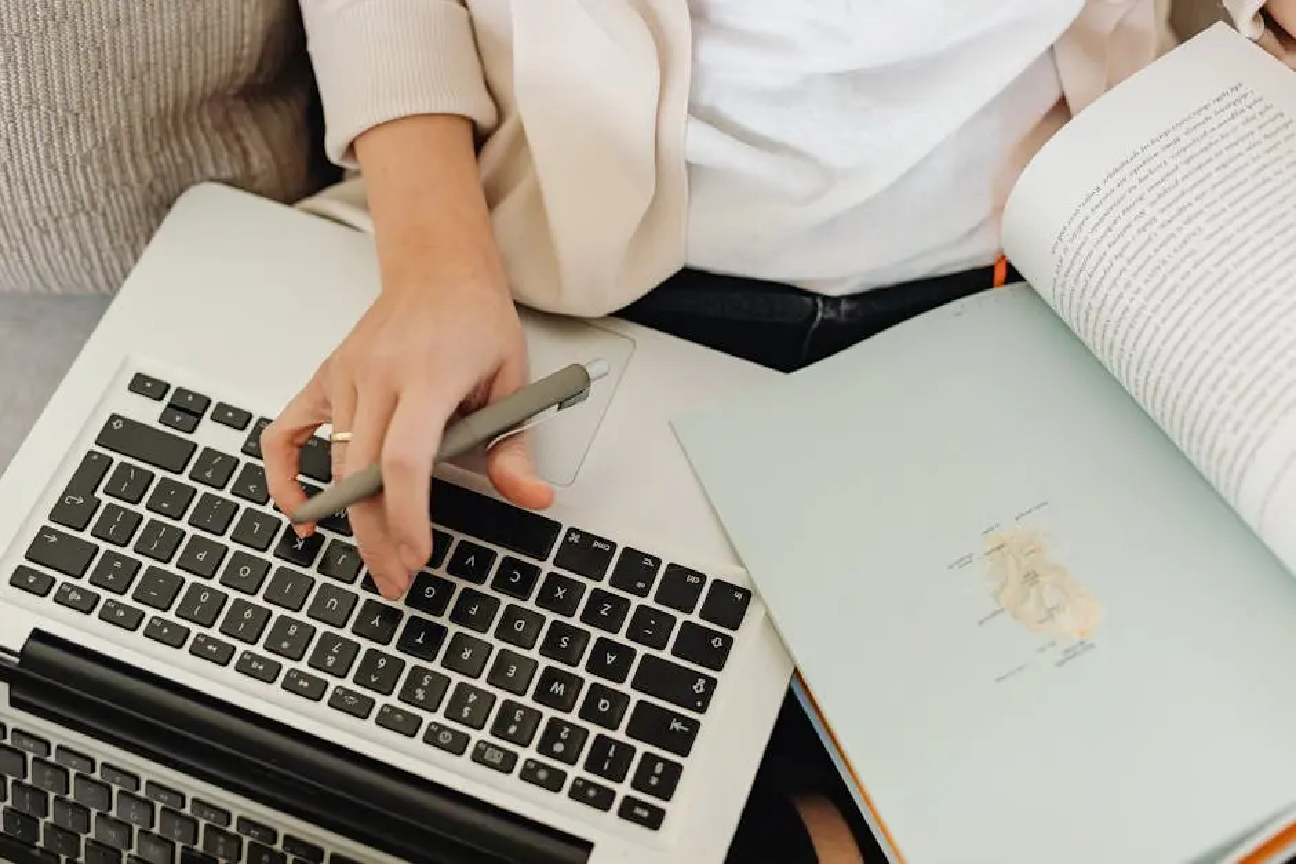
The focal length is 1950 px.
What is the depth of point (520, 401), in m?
0.752
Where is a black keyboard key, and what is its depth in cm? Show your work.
Location: (494, 521)
Opposite edges: (432, 498), (554, 543)
Apparent size = sqrt((554 - 432)^2 + (543 - 498)^2) = 130 px
Real size: about 5.2 cm
Depth = focal length * real size / apparent size = 1950 * 5.2 / 130 = 78.0 cm
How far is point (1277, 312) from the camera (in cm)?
73.5
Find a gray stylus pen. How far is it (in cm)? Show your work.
Location: (468, 434)
Opposite edges: (294, 520), (605, 365)
Apparent size = sqrt((605 - 294)^2 + (520 - 365)^2) = 347 px
Real size: about 13.4 cm
Depth = focal length * real size / apparent size = 1950 * 13.4 / 347 = 75.3 cm
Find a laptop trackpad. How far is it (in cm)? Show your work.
Location: (578, 419)
Opposite edges: (545, 478), (586, 321)
Apparent size = sqrt((586 - 545)^2 + (478 - 321)^2) = 162 px
Real size: about 6.8 cm
Depth = focal length * real size / apparent size = 1950 * 6.8 / 162 = 81.9 cm
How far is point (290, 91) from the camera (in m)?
0.911
